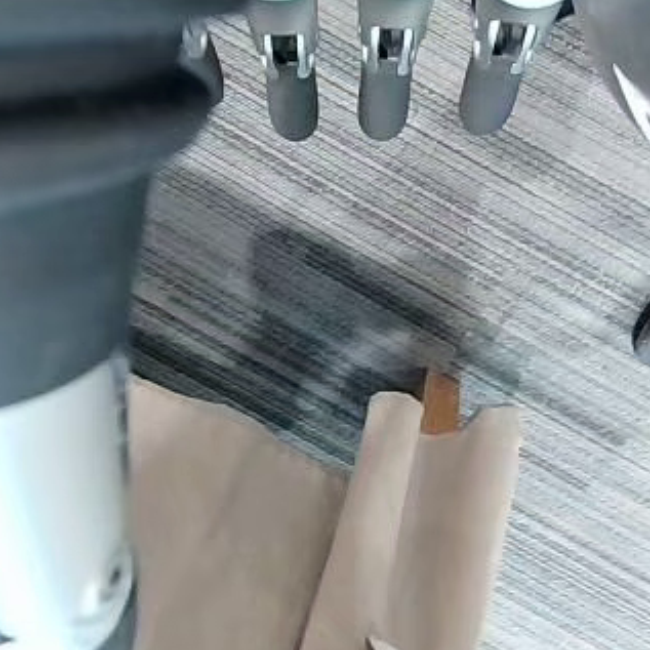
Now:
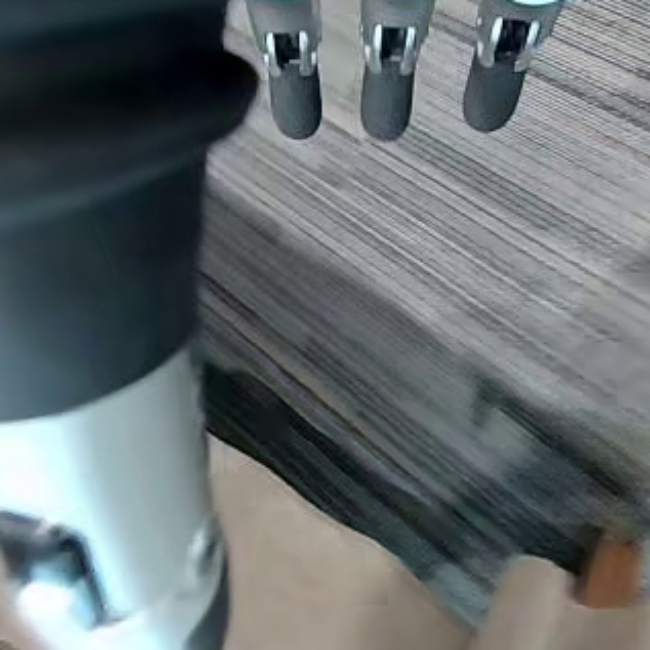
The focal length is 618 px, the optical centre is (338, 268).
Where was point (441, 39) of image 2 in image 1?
out of view
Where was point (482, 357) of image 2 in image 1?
[312, 226]
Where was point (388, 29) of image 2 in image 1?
on the gripper
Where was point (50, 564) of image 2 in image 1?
on the gripper
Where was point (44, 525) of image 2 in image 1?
on the gripper
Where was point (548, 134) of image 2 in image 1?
out of view
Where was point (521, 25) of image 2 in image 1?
on the gripper
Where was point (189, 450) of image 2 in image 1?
on the gripper
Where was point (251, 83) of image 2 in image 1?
on the gripper
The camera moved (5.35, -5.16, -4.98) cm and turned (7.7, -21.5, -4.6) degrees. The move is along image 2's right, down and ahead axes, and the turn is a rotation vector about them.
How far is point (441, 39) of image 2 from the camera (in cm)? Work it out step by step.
Same point in image 1: out of view, so can't triangulate
Estimated depth ≈ 65.9 cm
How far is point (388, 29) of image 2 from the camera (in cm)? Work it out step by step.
Same point in image 1: it moves with the camera, so can't triangulate
Estimated depth ≈ 14.9 cm
